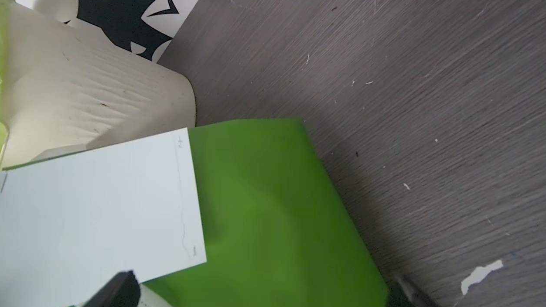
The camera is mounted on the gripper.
Question: What advance is still needed to bring the fingertips level with the paper at (91, 214)? Use millimetres. Return JSON.
Answer: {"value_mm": 73}

Question: How far do I need to slide sideways to line up with the paper at (91, 214)? Use millimetres. Return JSON. Positive means right.
Answer: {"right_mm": -110}

